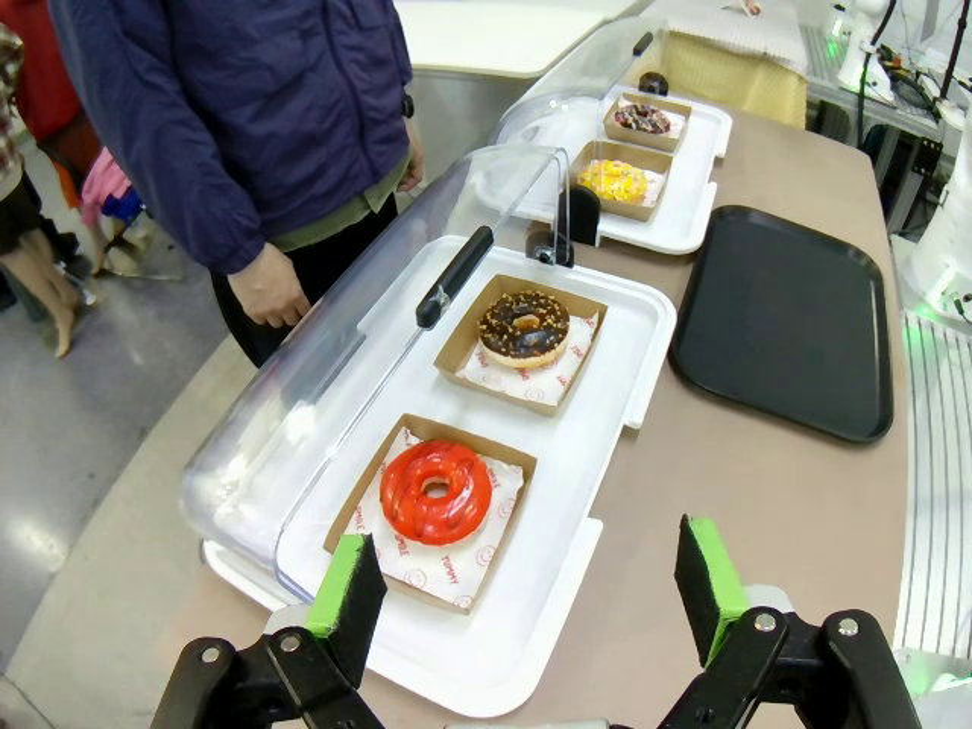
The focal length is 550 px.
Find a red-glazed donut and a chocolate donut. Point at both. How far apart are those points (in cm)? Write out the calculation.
Red-glazed donut: pixel (422, 517), depth ≈ 41.9 cm
Chocolate donut: pixel (524, 327), depth ≈ 55.2 cm
Offset in the image plane ≈ 18.2 cm
Depth offset = 55.2 - 41.9 = 13.3 cm
Straight-line distance = √(offset in the image plane² + depth offset²) = √(18.2² + 13.3²) = 22.5 cm
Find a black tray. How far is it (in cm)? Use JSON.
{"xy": [781, 333], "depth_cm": 56.6}
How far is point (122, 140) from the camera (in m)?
0.46
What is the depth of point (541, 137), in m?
0.64
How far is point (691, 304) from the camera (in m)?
0.60
